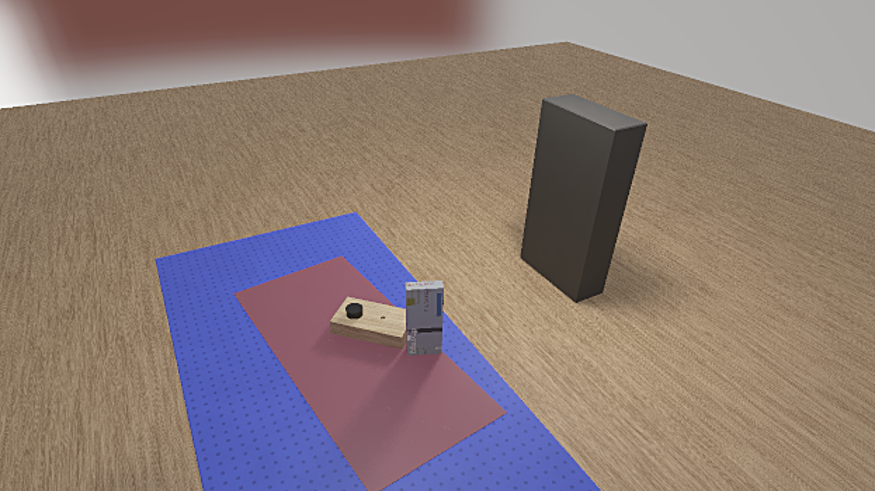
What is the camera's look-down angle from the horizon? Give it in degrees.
32
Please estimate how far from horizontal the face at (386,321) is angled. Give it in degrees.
1
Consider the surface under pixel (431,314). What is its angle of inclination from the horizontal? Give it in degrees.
90
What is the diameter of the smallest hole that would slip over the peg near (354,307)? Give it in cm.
3.5
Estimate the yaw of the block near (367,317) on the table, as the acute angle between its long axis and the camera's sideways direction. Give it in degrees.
17
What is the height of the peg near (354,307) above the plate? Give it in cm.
1.6
